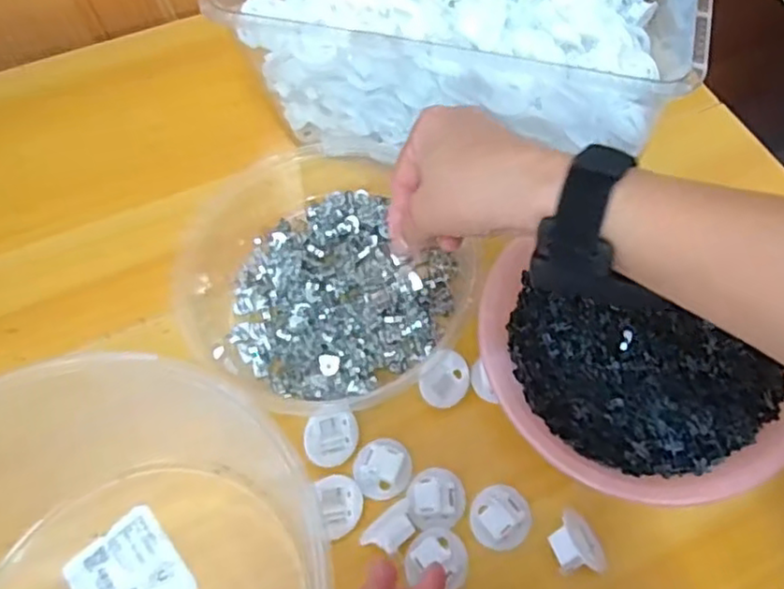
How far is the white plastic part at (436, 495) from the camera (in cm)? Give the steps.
Edges: (436, 467), (436, 527)
True size ≈ 3.3 cm
Apparent size = 527 − 467 = 60 px
Focal length ≈ 660 px
Distance = focal length × true size / apparent size = 660 × 3.3 / 60 = 36.3 cm
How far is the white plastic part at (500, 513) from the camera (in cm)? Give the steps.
Edges: (500, 484), (500, 551)
True size ≈ 3.6 cm
Apparent size = 551 − 484 = 67 px
Distance = focal length × true size / apparent size = 660 × 3.6 / 67 = 35.5 cm
